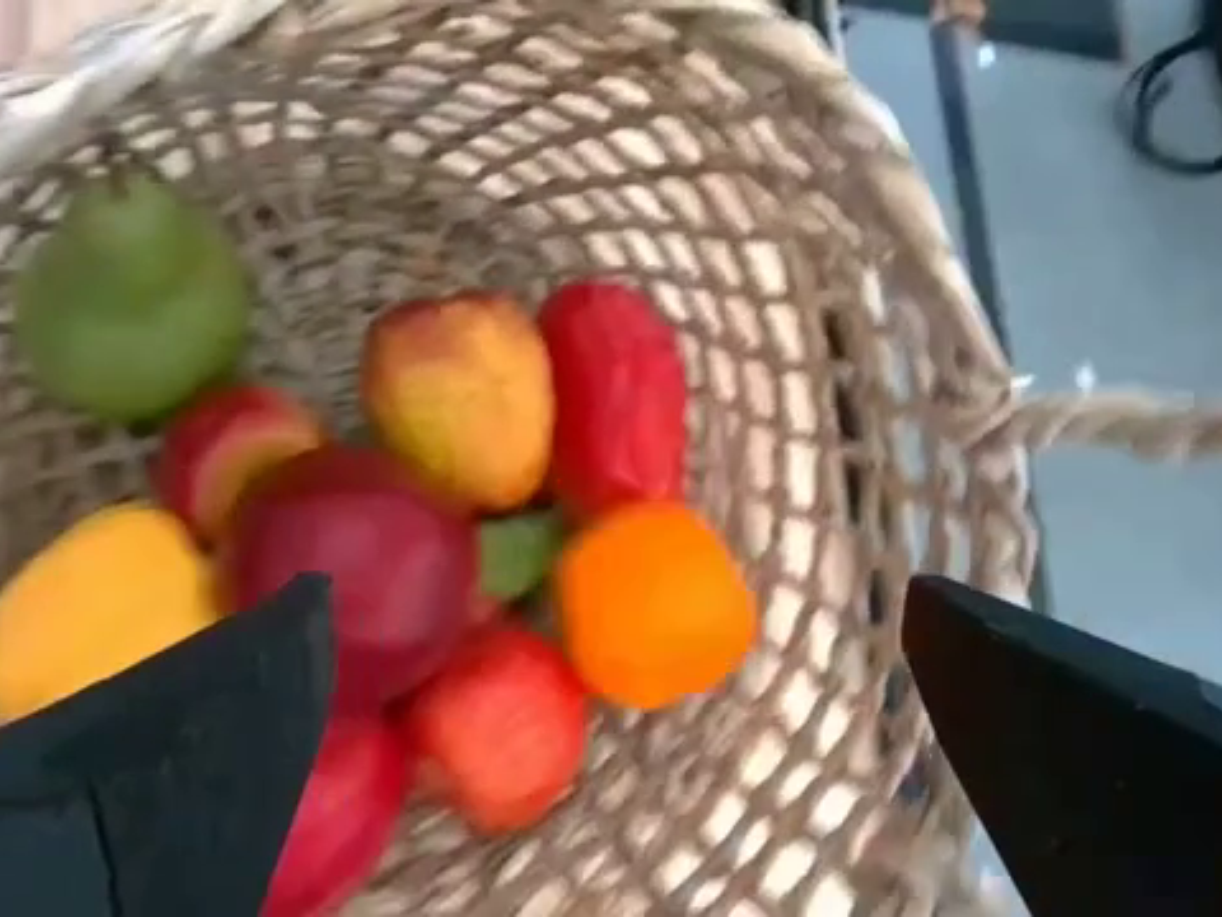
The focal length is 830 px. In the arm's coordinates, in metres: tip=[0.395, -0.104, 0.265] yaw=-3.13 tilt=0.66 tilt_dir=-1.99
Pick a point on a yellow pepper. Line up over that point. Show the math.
Yellow pepper: pixel (80, 604)
Going straight down, the gripper lands at: (443, 634)
Error right in the picture ≈ -0.104 m
Error up in the picture ≈ 0.008 m
Picture right, in the arm's axes = (cos(yaw), sin(yaw)) = (cos(-3.13), sin(-3.13)) = (-1.000, -0.012)
Picture up, in the arm's axes = (-sin(yaw), cos(yaw)) = (0.012, -1.000)
Move = error right × picture right + error up × picture up = -0.104 × (-1.000, -0.012) + 0.008 × (0.012, -1.000) = (0.104, -0.007) m
Goal = tip + move = (0.395, -0.104) + (0.104, -0.007) = (0.499, -0.111) m
Distance to move = √(0.104² + (-0.007)²) = 0.104 m
Lined up already (within 0.02 m)? 0.104 ≥ 0.02, so no
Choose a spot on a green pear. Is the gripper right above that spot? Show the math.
Green pear: pixel (131, 301)
Going straight down, the gripper lands at: (443, 634)
Error right in the picture ≈ -0.100 m
Error up in the picture ≈ 0.106 m
Picture right, in the arm's axes = (cos(yaw), sin(yaw)) = (cos(-3.13), sin(-3.13)) = (-1.000, -0.012)
Picture up, in the arm's axes = (-sin(yaw), cos(yaw)) = (0.012, -1.000)
Move = error right × picture right + error up × picture up = -0.100 × (-1.000, -0.012) + 0.106 × (0.012, -1.000) = (0.101, -0.105) m
Goal = tip + move = (0.395, -0.104) + (0.101, -0.105) = (0.496, -0.209) m
Distance to move = √(0.101² + (-0.105)²) = 0.146 m
Lined up (within 0.02 m)? 0.146 ≥ 0.02, so no
